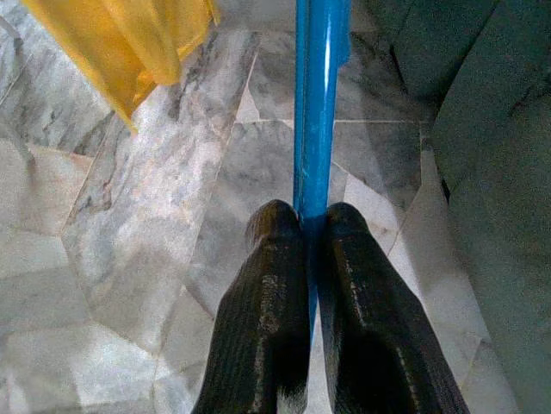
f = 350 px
- Depth of pixel (x=14, y=89) from the viewer?
- 898 millimeters
- Checking: how far is pixel (x=64, y=331) from my camera right now?
- 719 millimeters
- Along the viewing direction, how far away is pixel (x=269, y=65)?
- 909 millimeters
- Of the two, pixel (x=173, y=172) and pixel (x=99, y=341), which is closest to the camera?
- pixel (x=99, y=341)
